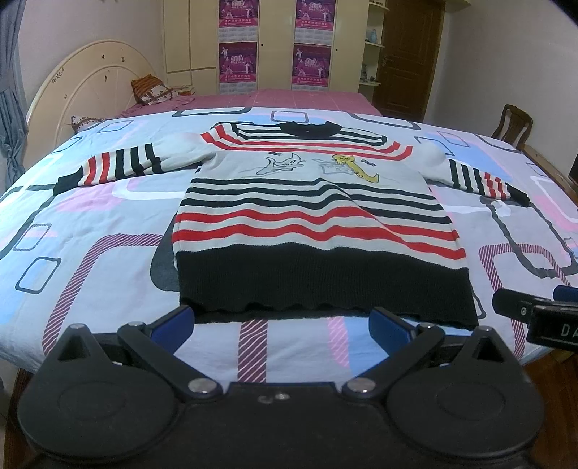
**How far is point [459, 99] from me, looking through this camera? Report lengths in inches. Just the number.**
92.6

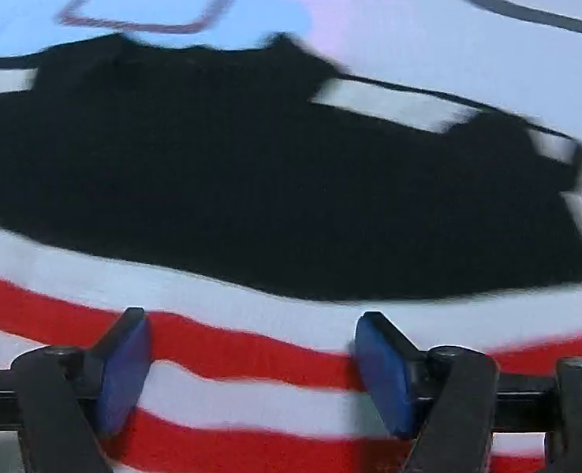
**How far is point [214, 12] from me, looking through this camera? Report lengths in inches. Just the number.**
13.0

